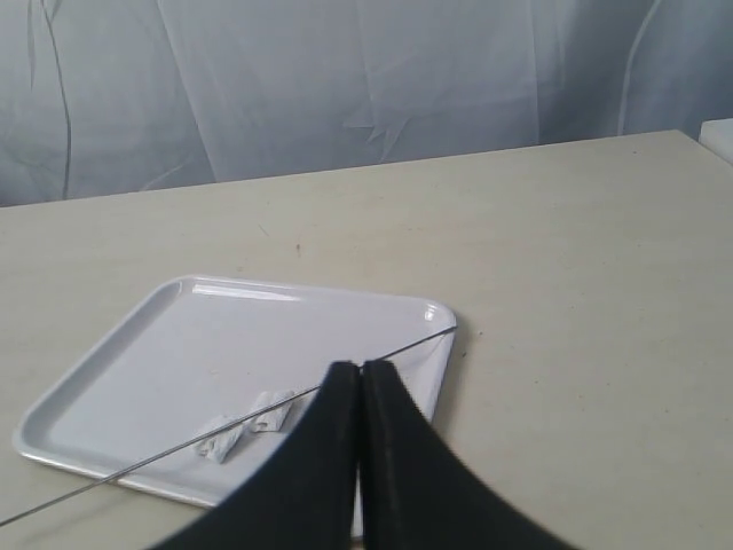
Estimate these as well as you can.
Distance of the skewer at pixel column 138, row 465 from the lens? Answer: 33.9 centimeters
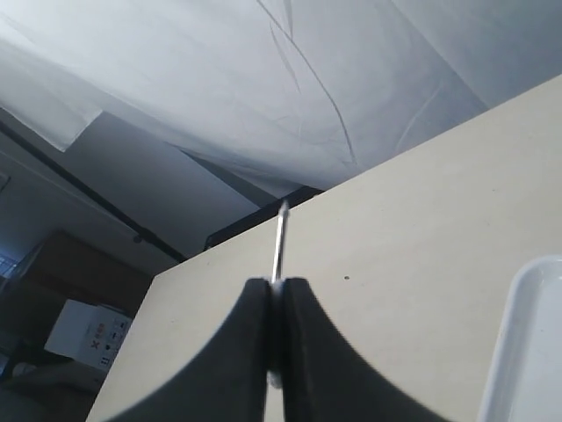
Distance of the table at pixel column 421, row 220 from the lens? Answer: 50.7 centimeters
